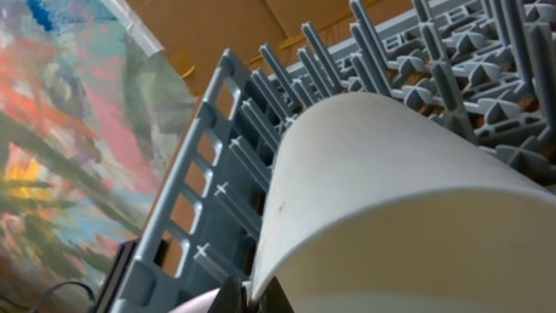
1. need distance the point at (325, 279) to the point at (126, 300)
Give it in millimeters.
around 171 mm
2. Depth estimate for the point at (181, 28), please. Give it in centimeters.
around 66.2 cm
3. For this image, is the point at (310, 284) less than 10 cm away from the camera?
no
